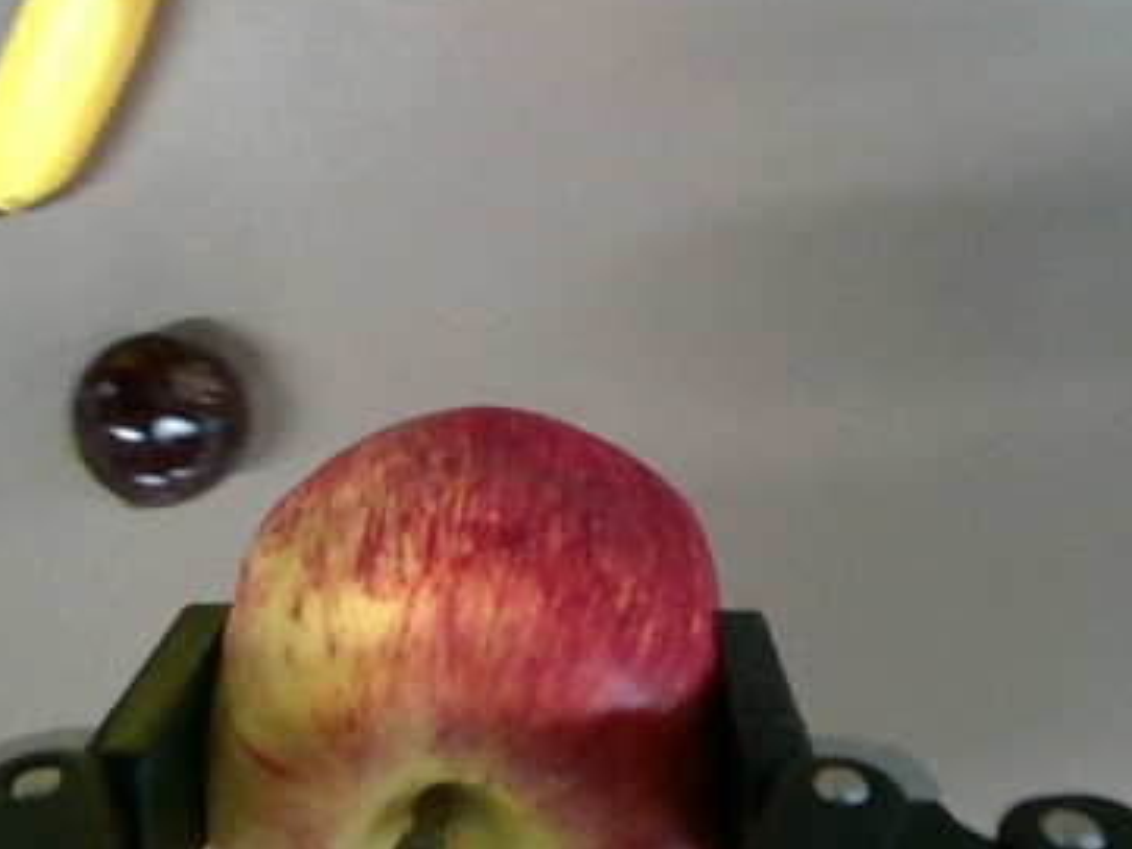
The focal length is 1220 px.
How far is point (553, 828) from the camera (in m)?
0.130
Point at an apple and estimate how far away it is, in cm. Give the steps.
Position in the image: (462, 715)
Opposite edges: (217, 695), (710, 695)
Size in pixels = 710 − 217 = 493 px
Real size ≈ 5.6 cm
Distance from the camera = focal length × real size ÷ size in pixels = 1220 × 5.6 ÷ 493 = 13.9 cm
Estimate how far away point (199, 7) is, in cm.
42.9
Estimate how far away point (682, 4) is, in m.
0.426
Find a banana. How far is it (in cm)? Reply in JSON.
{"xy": [51, 92], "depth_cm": 39.8}
